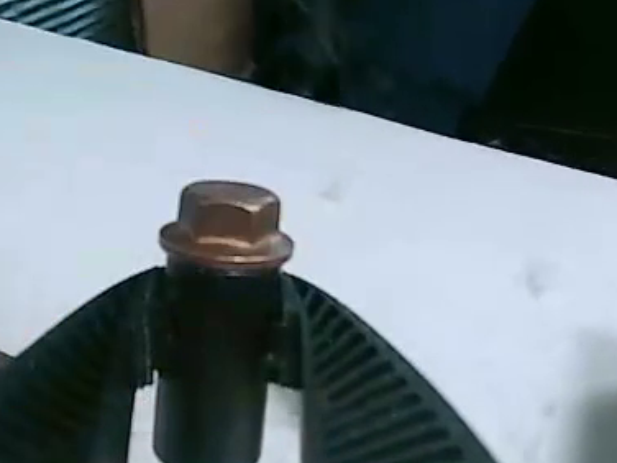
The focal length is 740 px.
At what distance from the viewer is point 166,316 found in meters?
0.13

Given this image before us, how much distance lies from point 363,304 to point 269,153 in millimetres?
122

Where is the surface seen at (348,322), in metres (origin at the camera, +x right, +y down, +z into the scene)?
(0.006, 0.015, 0.122)

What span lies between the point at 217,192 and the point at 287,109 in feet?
1.05

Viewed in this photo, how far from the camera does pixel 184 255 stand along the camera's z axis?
0.12 m

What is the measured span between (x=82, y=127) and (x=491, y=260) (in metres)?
0.23

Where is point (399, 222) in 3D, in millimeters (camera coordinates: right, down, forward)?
(44, -5, 362)

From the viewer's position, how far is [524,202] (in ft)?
1.28

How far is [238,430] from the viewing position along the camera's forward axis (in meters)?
0.14

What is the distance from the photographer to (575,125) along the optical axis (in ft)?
1.96

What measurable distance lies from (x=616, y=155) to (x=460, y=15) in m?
0.23

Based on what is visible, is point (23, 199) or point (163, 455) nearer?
point (163, 455)

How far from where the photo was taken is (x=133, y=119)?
415mm

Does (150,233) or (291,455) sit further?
(150,233)

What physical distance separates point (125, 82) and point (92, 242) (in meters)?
0.17

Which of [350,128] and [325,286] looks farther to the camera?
[350,128]

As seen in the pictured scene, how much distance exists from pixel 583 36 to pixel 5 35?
1.342 ft

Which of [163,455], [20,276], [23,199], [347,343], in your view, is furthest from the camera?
[23,199]

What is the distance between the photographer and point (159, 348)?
13.1cm

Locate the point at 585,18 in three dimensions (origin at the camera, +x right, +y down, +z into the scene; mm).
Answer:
(193, -149, 526)

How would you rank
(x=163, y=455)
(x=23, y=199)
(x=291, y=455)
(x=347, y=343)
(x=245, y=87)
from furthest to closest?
(x=245, y=87) → (x=23, y=199) → (x=291, y=455) → (x=163, y=455) → (x=347, y=343)

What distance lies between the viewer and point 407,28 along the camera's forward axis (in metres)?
0.47

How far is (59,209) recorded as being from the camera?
1.107ft
